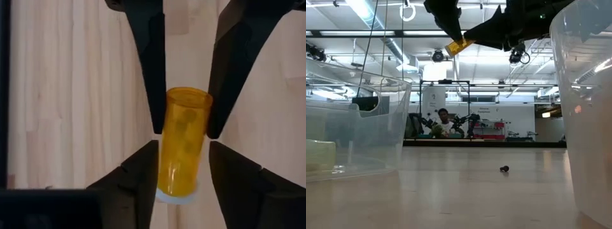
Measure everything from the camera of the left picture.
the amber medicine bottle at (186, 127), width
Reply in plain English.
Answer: Roughly 21 mm.
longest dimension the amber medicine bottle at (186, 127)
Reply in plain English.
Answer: 60 mm or so.
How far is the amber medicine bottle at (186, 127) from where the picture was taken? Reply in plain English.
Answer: About 97 mm from the camera.
